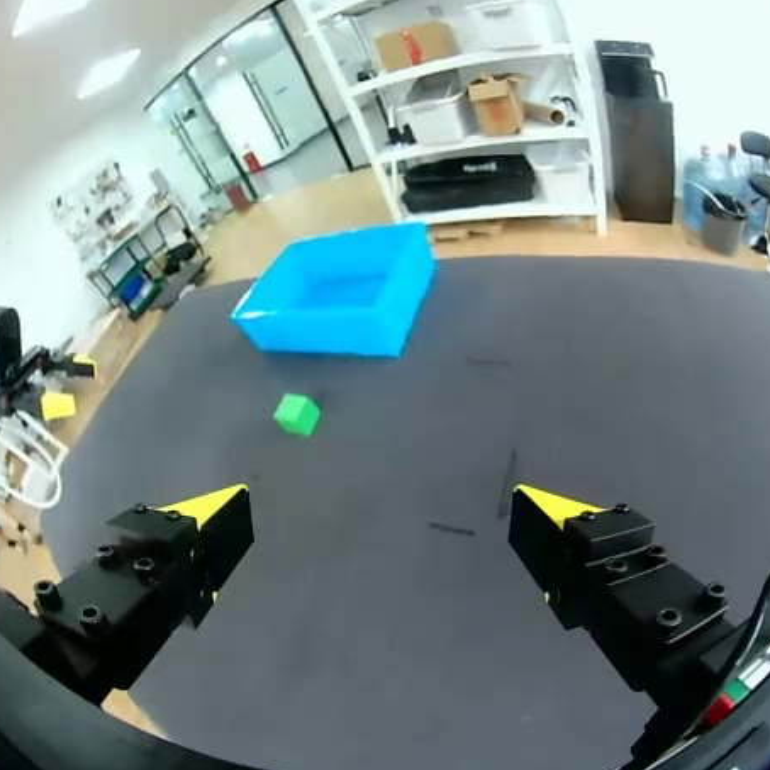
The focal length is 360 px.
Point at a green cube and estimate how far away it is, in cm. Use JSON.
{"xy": [297, 414], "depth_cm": 34.1}
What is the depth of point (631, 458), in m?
0.23
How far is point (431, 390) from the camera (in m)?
0.34
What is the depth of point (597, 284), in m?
0.35
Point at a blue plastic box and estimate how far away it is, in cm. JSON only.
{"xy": [341, 294], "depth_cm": 50.1}
